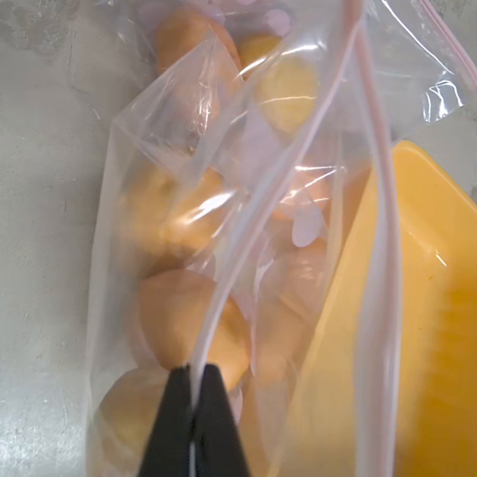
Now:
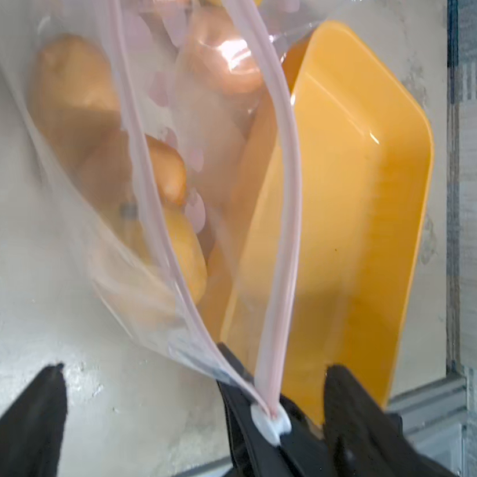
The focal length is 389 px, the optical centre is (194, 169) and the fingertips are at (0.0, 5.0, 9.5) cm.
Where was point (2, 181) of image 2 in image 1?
[10, 318]
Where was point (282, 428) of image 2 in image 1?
out of view
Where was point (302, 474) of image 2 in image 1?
out of view
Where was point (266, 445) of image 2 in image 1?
out of view
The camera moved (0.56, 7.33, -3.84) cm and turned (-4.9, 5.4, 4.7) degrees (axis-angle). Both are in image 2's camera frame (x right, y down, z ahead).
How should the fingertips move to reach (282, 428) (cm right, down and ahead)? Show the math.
Match in image 1: out of view, so can't triangulate
Depth: about 16.9 cm
Right of the camera: about 3.9 cm
Down from the camera: about 10.6 cm
From the fingertips = (right, down, depth) - fingertips = (3.9, 10.6, 16.9) - (0.0, 5.0, 9.5) = (3.9, 5.6, 7.4) cm
If I closed now, would that point be between the fingertips? no
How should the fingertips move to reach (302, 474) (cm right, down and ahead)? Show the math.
Match in image 1: out of view, so can't triangulate
Depth: about 16.3 cm
Right of the camera: about 4.6 cm
Down from the camera: about 12.0 cm
From the fingertips = (right, down, depth) - fingertips = (4.6, 12.0, 16.3) - (0.0, 5.0, 9.5) = (4.6, 7.0, 6.8) cm
If I closed now, would that point be between the fingertips? no
